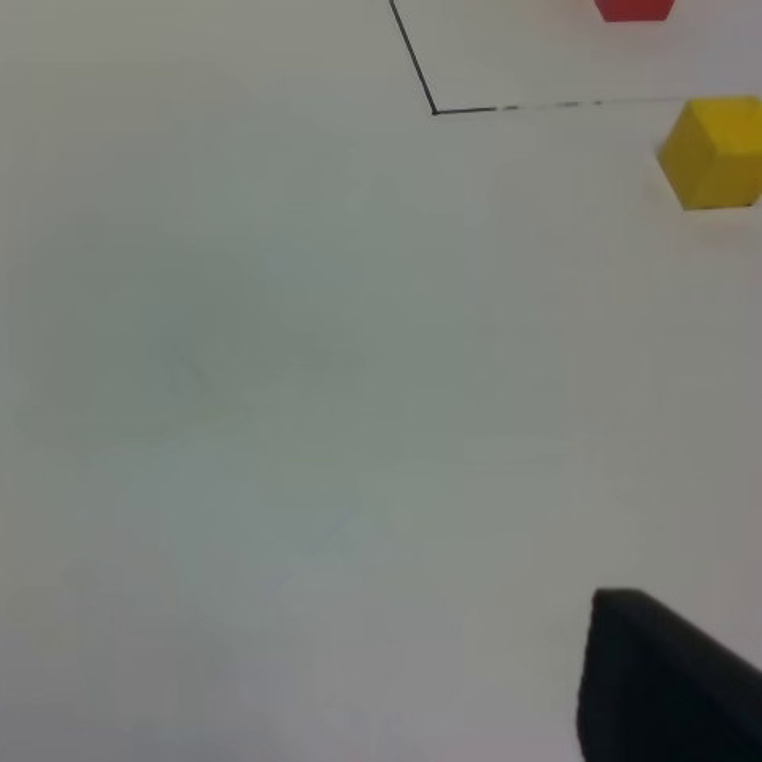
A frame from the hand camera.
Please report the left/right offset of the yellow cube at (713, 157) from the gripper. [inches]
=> For the yellow cube at (713, 157): 8 in to the right.
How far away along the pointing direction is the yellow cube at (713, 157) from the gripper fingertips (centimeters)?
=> About 37 cm, forward only.
